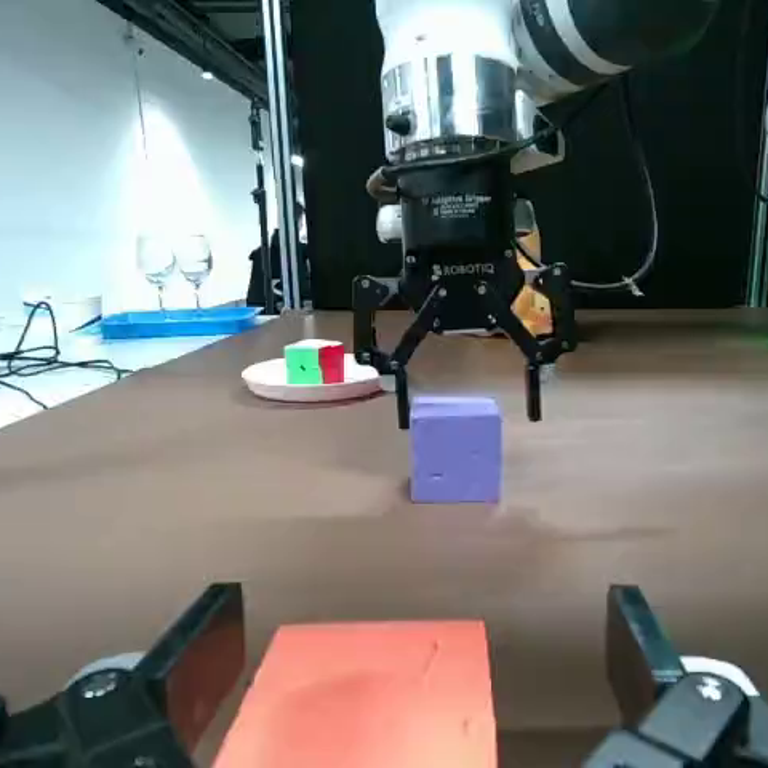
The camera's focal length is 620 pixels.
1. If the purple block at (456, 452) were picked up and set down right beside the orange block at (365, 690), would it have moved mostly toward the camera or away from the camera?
Toward the camera.
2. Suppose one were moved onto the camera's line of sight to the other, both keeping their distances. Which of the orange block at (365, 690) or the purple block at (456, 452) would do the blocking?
The orange block.
